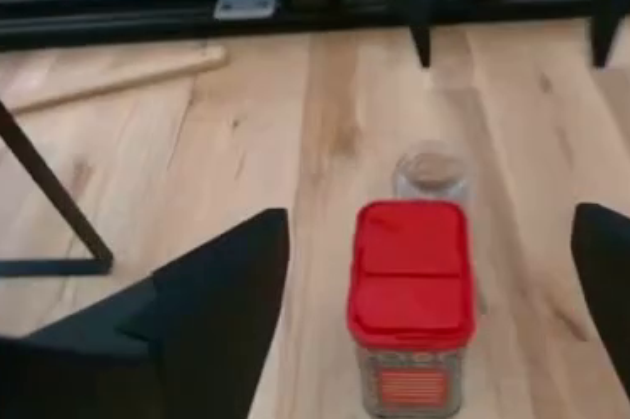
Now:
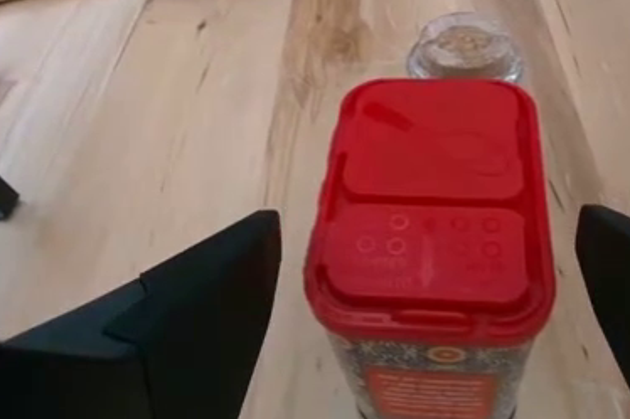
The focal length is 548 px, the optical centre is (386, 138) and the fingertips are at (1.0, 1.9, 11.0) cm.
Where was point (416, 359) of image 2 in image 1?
[406, 361]
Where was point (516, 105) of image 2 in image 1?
[457, 219]
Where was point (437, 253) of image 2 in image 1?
[414, 303]
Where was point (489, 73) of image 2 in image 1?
[447, 184]
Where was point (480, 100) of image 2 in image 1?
[436, 216]
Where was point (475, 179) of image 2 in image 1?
[434, 262]
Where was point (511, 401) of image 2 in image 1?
[459, 392]
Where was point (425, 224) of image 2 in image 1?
[408, 288]
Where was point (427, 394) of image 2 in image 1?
[411, 385]
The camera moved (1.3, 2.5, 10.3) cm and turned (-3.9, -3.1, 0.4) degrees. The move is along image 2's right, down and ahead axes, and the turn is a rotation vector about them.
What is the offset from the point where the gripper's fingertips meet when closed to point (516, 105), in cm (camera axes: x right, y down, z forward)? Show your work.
Match in image 1: (457, 219)
Lens distortion: small
With the camera's turn undone = (457, 219) rotated by (3.9, 3.1, -0.4) degrees = (487, 181)
Shift in y = 181 - 105 = 76 px
Pixels from centre = 181 - 138 = 43 px
Depth = (focal length * move down - pixels from centre * move ahead) / shift = (548 * 2.5 - 43 * 10.3) / 76 = (1370 - 442.9) / 76 = 927.1 / 76 = 12.2 cm
Right of the camera = (x - centre x) * depth / focal length = (516 - 386) * 12.2 / 548 = 2.9 cm
Down from the camera = (y - centre y) * depth / focal length = (105 - 138) * 12.2 / 548 = -0.7 cm
From the fingertips = (right, down, depth) - fingertips = (2.9, -0.7, 12.2) - (1.0, 1.9, 11.0) = (1.9, -2.6, 1.2) cm
Between the fingers? no
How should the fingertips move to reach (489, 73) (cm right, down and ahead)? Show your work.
Match in image 1: (447, 184)
Lens distortion: small
With the camera's turn undone = (447, 184) rotated by (3.9, 3.1, -0.4) degrees = (477, 146)
Shift in y = 146 - 73 = 73 px
Pixels from centre = 146 - 138 = 8 px
Depth = (focal length * move down - pixels from centre * move ahead) / shift = (548 * 2.5 - 8 * 10.3) / 73 = (1370 - 82.4) / 73 = 1287.6 / 73 = 17.6 cm
Right of the camera = (x - centre x) * depth / focal length = (489 - 386) * 17.6 / 548 = 3.3 cm
Down from the camera = (y - centre y) * depth / focal length = (73 - 138) * 17.6 / 548 = -2.1 cm
From the fingertips = (right, down, depth) - fingertips = (3.3, -2.1, 17.6) - (1.0, 1.9, 11.0) = (2.3, -4.0, 6.6) cm
Between the fingers? no
